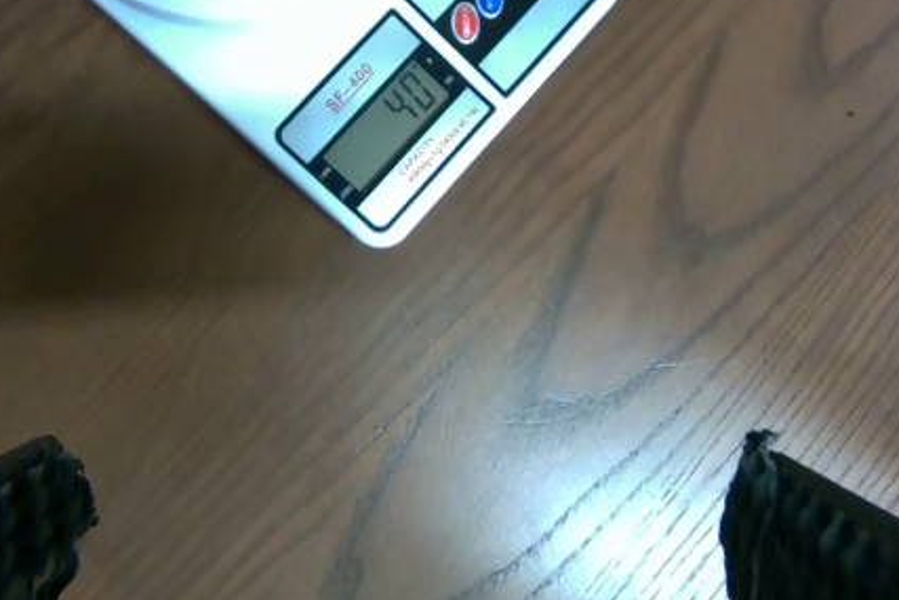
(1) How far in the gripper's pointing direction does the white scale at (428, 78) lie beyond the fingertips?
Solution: 19.5 cm.
